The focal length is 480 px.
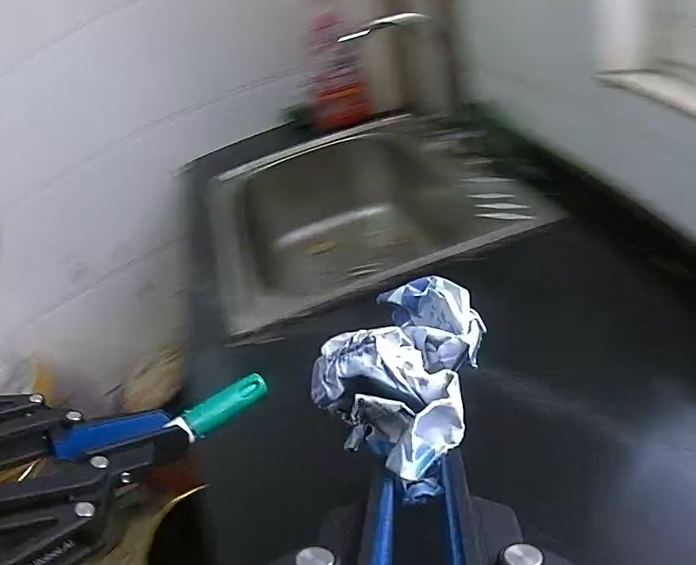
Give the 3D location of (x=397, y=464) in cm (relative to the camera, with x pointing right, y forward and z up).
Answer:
(1.2, 11.2, -4.6)

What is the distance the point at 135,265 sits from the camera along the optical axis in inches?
44.58

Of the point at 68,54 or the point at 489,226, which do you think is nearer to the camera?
the point at 489,226

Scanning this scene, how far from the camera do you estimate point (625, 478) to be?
0.273 m

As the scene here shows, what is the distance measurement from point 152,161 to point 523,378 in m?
0.954

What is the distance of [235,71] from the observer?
955mm

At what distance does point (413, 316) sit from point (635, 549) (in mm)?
245

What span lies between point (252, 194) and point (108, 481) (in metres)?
0.738

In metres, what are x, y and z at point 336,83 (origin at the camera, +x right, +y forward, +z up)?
(-0.035, 0.896, 0.403)

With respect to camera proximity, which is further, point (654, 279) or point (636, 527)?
point (654, 279)

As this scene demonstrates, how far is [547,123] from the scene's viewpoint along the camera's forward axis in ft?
1.914

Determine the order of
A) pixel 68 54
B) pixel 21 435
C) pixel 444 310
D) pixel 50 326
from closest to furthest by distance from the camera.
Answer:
pixel 444 310
pixel 21 435
pixel 68 54
pixel 50 326

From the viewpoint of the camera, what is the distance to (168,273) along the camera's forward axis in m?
1.175

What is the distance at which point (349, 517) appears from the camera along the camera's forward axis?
91mm

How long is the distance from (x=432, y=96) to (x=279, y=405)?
666mm

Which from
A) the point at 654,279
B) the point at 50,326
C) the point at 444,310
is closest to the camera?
the point at 444,310

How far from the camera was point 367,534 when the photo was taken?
0.082m

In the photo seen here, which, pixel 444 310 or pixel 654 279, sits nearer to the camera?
pixel 444 310

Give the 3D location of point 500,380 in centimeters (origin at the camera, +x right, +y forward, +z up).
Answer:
(12.6, 37.3, -8.0)

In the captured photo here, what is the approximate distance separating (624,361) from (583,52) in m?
0.360

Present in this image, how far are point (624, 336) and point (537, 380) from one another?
98 millimetres

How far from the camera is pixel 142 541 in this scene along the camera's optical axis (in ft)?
3.707

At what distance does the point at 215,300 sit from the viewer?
563mm
